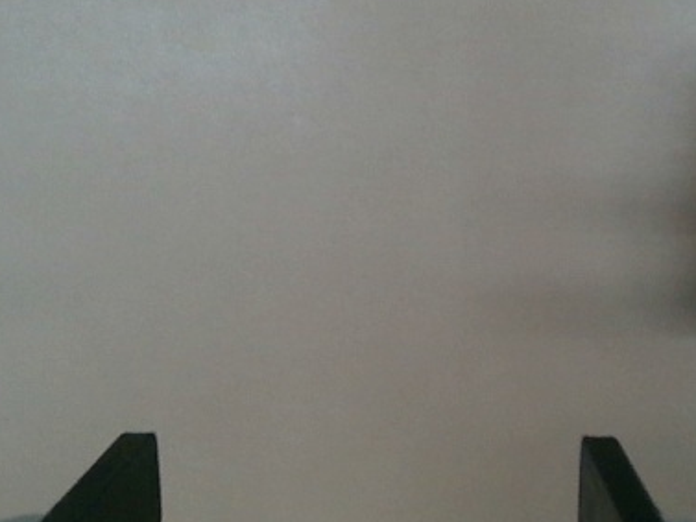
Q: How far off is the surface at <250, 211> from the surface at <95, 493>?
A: Approximately 0.497 metres.
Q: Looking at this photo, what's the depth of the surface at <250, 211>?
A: Approximately 0.621 metres.
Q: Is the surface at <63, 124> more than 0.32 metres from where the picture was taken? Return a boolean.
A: True
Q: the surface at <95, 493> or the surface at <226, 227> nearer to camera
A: The surface at <95, 493>.
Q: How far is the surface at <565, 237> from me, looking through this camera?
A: Approximately 0.598 metres.
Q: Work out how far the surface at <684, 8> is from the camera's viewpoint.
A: Approximately 0.548 metres.
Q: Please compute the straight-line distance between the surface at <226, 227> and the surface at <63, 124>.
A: Approximately 0.162 metres.
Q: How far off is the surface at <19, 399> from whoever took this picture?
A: Approximately 0.678 metres.
